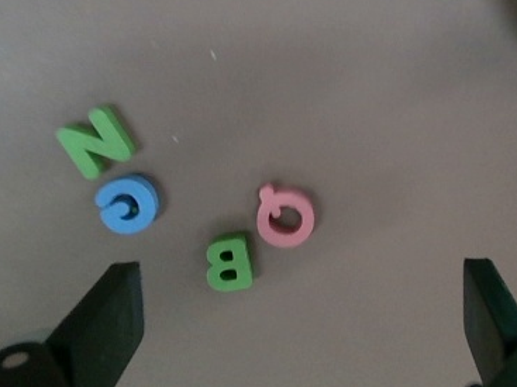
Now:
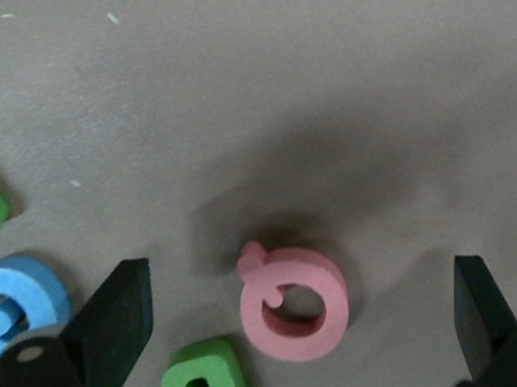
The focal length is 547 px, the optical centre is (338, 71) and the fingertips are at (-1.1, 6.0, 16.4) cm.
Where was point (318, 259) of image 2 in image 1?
[302, 194]
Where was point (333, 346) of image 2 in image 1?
[304, 240]
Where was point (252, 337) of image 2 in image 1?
[261, 232]
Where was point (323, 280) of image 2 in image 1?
[303, 205]
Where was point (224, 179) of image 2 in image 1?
[258, 146]
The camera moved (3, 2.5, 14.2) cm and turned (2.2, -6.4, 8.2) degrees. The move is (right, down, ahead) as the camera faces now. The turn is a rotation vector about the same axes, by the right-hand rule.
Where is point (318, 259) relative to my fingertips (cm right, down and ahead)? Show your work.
In image 1: (302, 194)
Lens distortion: small
Without the rotation = (302, 194) rotated by (-2.2, 6.4, -8.2) degrees = (383, 216)
Shift in x = 383 - 318 = 65 px
Pixels from centre = 383 - 338 = 45 px
Depth = (focal length * move right - pixels from centre * move ahead) / shift = (547 * 3 - 45 * 14.2) / 65 = (1641 - 639) / 65 = 1002 / 65 = 15.4 cm
Right of the camera = (x - centre x) * depth / focal length = (318 - 338) * 15.4 / 547 = -0.6 cm
Down from the camera = (y - centre y) * depth / focal length = (259 - 71) * 15.4 / 547 = 5.3 cm
From the fingertips = (right, down, depth) - fingertips = (-0.6, 5.3, 15.4) - (-1.1, 6.0, 16.4) = (0.5, -0.7, -1.0) cm
Would the fingertips close on that exact spot? yes
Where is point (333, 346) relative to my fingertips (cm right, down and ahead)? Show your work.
In image 1: (304, 240)
Lens distortion: small
Without the rotation = (304, 240) rotated by (-2.2, 6.4, -8.2) degrees = (391, 262)
Shift in y = 262 - 346 = -84 px
Pixels from centre = 262 - 71 = 191 px
Depth = (focal length * move down - pixels from centre * move ahead) / shift = (547 * 2.5 - 191 * 14.2) / (-84) = (1367.5 - 2712.2) / (-84) = -1344.7 / (-84) = 16.0 cm
Right of the camera = (x - centre x) * depth / focal length = (333 - 338) * 16.0 / 547 = -0.1 cm
Down from the camera = (y - centre y) * depth / focal length = (346 - 71) * 16.0 / 547 = 8.0 cm
From the fingertips = (right, down, depth) - fingertips = (-0.1, 8.0, 16.0) - (-1.1, 6.0, 16.4) = (1.0, 2.0, -0.4) cm
Would the fingertips close on that exact spot? no
